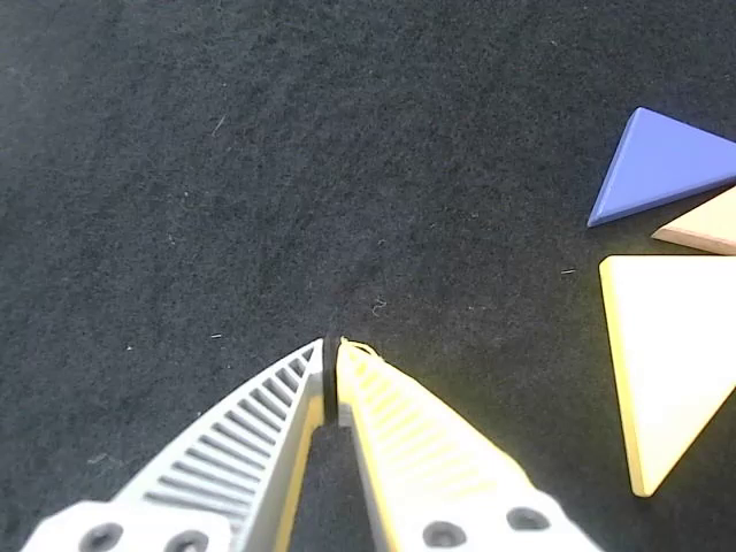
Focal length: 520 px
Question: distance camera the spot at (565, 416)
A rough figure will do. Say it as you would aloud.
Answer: Six inches.

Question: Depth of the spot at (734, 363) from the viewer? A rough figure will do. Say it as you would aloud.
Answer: Six inches.

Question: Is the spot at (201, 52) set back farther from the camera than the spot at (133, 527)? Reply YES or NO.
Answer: YES.

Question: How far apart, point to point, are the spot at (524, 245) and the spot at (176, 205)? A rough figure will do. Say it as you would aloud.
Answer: Four inches.

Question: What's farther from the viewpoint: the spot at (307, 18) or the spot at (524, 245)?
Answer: The spot at (307, 18).

